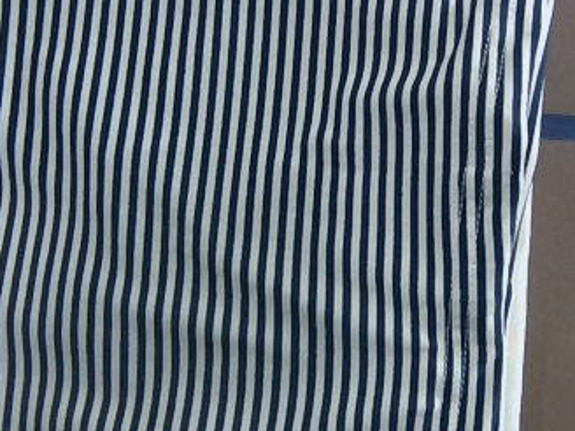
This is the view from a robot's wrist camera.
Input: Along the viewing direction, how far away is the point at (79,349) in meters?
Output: 0.321 m
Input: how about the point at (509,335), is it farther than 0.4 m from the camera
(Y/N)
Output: N
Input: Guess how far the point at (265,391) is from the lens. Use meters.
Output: 0.310 m
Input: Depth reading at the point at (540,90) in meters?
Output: 0.294 m
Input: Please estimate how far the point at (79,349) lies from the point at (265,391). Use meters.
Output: 0.073 m
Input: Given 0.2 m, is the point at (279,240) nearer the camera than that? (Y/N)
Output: N
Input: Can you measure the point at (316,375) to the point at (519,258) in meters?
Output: 0.088 m
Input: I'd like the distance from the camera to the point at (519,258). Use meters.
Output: 0.297 m
